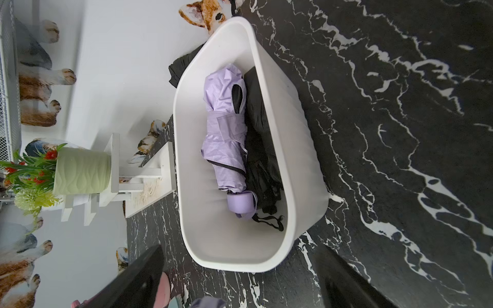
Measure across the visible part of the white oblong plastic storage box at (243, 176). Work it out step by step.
Actual size ≈ 24.7 cm
Endpoints: (204, 45), (271, 268)
Size in the image = √((271 - 204)² + (268 - 45)²) = 233 px
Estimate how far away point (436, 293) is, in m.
0.162
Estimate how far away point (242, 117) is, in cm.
24.1
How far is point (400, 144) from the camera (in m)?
0.188
